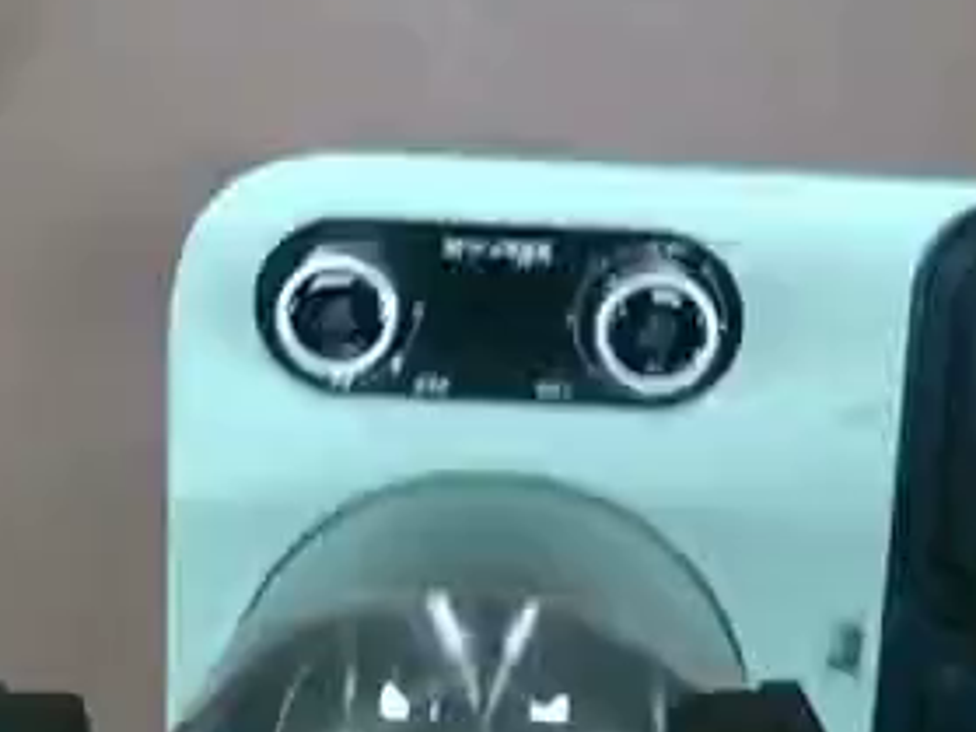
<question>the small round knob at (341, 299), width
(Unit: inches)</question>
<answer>1.3 in.</answer>
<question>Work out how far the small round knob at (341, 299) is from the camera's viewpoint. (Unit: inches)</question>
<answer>14.5 in.</answer>
